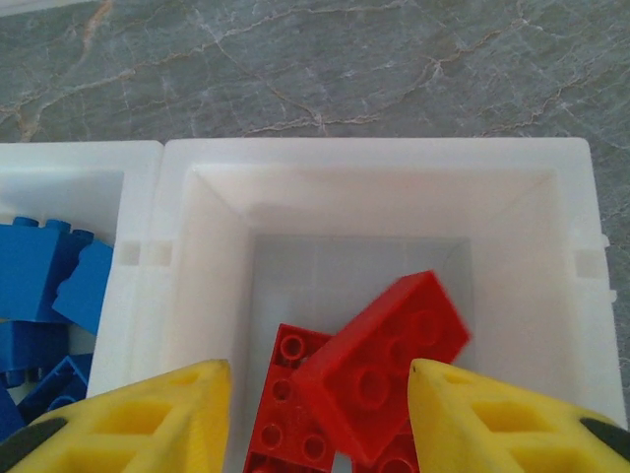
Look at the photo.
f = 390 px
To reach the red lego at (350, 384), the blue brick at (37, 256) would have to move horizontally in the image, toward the right.
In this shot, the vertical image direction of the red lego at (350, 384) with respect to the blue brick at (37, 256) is down.
